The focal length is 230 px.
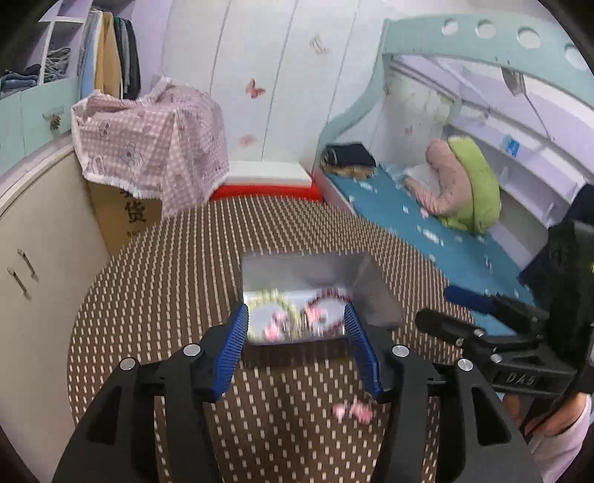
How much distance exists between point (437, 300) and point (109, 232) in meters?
1.191

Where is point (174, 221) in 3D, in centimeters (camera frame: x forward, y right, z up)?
(34.4, -20.8, 4.8)

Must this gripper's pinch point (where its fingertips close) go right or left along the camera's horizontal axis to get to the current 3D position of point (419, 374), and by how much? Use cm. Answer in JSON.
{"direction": "right", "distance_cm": 4.1}

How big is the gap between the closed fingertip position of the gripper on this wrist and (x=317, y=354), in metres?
0.088

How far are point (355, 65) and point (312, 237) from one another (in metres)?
1.497

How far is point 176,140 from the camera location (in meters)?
0.620

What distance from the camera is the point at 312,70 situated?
3.753 feet

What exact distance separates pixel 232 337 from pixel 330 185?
137.8 cm

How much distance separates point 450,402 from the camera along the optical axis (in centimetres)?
5.2

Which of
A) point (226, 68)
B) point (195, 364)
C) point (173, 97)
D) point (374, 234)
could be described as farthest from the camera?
point (226, 68)

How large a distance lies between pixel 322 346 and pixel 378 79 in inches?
67.98

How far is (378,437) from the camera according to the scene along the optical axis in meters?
0.155

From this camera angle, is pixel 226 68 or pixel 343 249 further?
pixel 226 68

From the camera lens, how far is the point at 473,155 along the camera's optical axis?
1.083 m

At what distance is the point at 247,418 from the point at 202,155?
102.1cm

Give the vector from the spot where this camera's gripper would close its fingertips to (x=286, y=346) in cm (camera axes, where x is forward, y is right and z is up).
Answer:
(3.9, -0.9, -4.1)

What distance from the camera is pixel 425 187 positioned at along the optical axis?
4.388ft

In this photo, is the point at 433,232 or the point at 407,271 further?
the point at 433,232

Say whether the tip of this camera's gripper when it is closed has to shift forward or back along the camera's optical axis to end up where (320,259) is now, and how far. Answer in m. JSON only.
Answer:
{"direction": "forward", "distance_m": 0.115}

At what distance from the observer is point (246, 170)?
135.3cm

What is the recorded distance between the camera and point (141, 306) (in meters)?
0.218

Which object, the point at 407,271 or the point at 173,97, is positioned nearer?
the point at 407,271

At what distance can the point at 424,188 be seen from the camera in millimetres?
1338

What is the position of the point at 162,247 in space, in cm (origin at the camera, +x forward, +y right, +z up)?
(29.6, -20.1, 0.4)

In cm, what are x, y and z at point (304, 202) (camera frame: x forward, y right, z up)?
(46.4, 1.3, 9.7)

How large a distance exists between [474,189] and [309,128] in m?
1.160

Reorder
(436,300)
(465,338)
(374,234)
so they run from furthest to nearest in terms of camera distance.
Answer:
(374,234)
(436,300)
(465,338)
